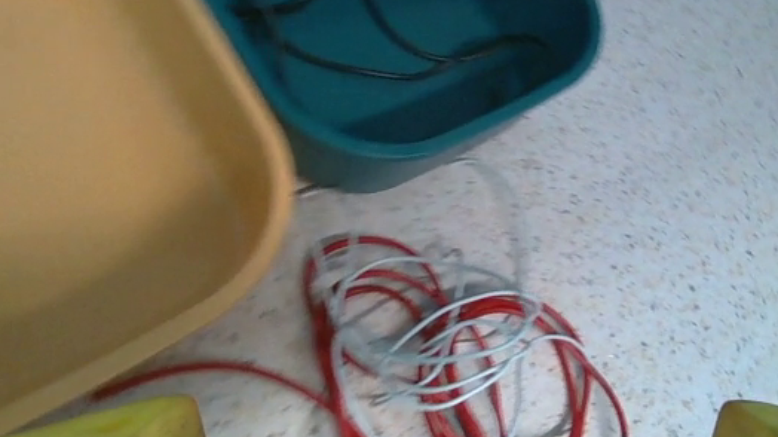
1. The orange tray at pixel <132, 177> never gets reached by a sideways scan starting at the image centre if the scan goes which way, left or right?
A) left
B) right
B
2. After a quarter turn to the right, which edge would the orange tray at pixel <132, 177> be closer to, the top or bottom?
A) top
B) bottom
A
